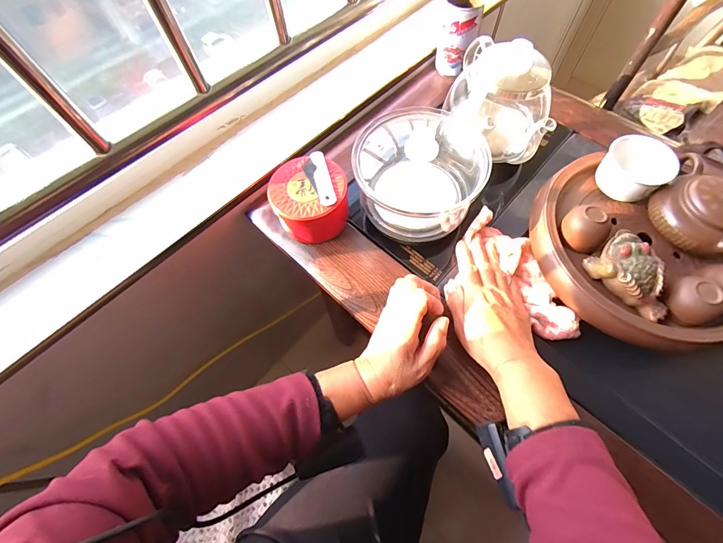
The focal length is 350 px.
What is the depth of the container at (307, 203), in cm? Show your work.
Edges: (310, 153), (310, 244)
True size: about 12.3 cm
Apparent size = 244 - 153 = 91 px
Distance = focal length * true size / apparent size = 350 * 12.3 / 91 = 47.3 cm
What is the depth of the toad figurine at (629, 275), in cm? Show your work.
Edges: (585, 257), (664, 318)
True size: about 10.4 cm
Apparent size = sqrt((664 - 585)^2 + (318 - 257)^2) = 100 px
Distance = focal length * true size / apparent size = 350 * 10.4 / 100 = 36.4 cm
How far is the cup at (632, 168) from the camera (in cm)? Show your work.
Edges: (596, 169), (680, 169)
True size: about 10.3 cm
Apparent size = 680 - 596 = 84 px
Distance = focal length * true size / apparent size = 350 * 10.3 / 84 = 42.9 cm
